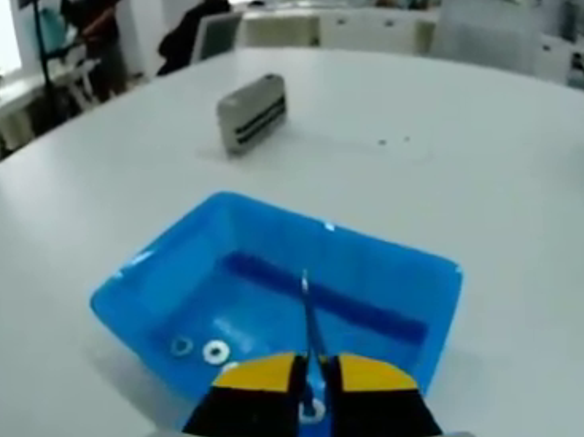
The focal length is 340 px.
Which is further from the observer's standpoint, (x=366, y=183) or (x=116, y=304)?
(x=366, y=183)

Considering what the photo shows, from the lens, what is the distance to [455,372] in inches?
6.43

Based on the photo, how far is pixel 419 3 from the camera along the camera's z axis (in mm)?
3878

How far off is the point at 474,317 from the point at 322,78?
22.11 inches

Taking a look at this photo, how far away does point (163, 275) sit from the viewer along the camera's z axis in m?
0.206

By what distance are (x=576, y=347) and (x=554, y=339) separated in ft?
0.064

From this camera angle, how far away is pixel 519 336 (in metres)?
0.171

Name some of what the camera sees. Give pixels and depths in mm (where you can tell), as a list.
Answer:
- container [261, 293]: 226 mm
- tweezers [309, 318]

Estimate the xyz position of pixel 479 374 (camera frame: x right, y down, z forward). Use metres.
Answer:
(0.106, 0.093, 0.159)

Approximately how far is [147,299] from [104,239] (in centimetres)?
12.8

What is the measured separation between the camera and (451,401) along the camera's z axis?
150mm

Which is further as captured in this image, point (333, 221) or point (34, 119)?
point (34, 119)

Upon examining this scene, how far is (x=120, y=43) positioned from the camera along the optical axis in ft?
6.516

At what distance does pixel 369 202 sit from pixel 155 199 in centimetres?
21.6

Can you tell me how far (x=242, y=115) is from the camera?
36.9 cm

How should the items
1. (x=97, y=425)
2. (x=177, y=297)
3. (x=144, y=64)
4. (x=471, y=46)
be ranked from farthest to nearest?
(x=144, y=64)
(x=471, y=46)
(x=177, y=297)
(x=97, y=425)

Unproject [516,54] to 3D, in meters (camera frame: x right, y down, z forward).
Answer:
(0.872, -0.626, 0.988)

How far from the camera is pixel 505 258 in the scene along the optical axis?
224 millimetres
